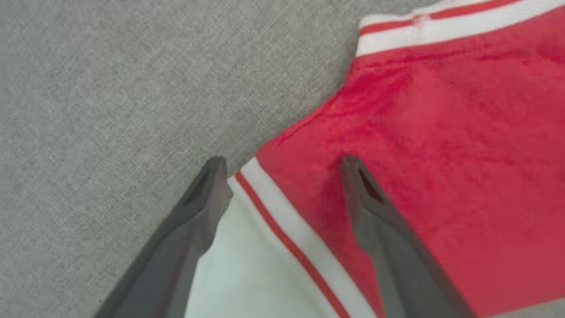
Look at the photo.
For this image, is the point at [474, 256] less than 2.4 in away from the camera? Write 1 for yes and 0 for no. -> 0
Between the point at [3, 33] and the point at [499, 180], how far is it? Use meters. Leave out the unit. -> 0.240
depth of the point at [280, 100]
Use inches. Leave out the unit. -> 4.9
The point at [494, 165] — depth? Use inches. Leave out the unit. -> 4.5
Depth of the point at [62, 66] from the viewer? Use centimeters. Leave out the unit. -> 13.3
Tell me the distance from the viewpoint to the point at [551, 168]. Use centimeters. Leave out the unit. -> 11.2
